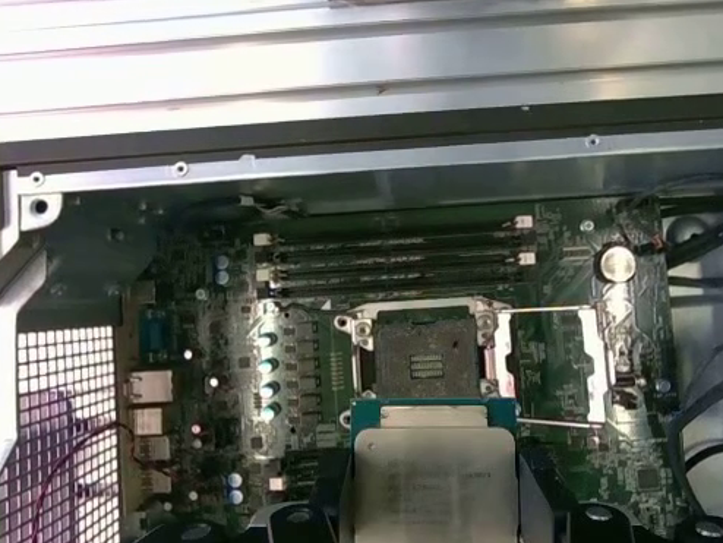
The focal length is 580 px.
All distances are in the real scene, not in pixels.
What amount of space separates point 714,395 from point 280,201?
24.5 cm

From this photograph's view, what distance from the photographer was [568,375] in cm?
32.8

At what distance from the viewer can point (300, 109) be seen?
36.9cm

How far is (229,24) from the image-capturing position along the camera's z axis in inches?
14.87

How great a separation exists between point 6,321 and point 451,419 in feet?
0.542

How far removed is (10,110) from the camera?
383 mm

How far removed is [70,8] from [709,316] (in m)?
0.449

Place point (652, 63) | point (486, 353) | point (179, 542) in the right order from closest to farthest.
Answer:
1. point (179, 542)
2. point (486, 353)
3. point (652, 63)

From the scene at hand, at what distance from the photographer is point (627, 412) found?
325 mm

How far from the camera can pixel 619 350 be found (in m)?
0.326

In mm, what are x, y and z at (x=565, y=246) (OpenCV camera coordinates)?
(119, -15, 331)

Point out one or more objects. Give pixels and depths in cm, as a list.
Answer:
- cpu (433,499): 15.6 cm

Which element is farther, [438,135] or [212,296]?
[212,296]

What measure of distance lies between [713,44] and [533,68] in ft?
0.376

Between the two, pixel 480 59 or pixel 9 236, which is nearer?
pixel 9 236

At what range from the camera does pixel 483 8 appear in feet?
1.192

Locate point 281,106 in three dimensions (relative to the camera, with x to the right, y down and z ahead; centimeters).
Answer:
(-5.0, -10.6, 37.0)

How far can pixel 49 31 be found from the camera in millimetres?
383
